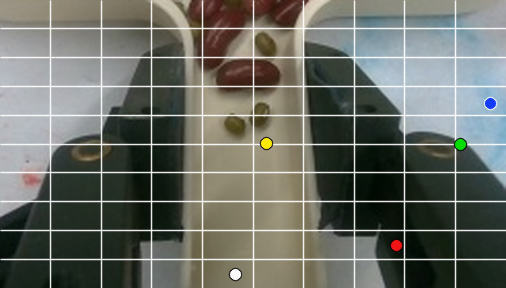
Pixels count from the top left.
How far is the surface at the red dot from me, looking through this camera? Maybe 7.5 cm.
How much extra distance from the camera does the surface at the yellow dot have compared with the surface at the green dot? I'd say 3.2 cm.
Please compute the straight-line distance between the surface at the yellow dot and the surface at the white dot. That's roughly 3.1 cm.
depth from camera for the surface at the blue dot I'd say 11.6 cm.
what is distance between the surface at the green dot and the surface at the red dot About 1.9 cm.
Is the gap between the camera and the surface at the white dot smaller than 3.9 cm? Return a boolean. false
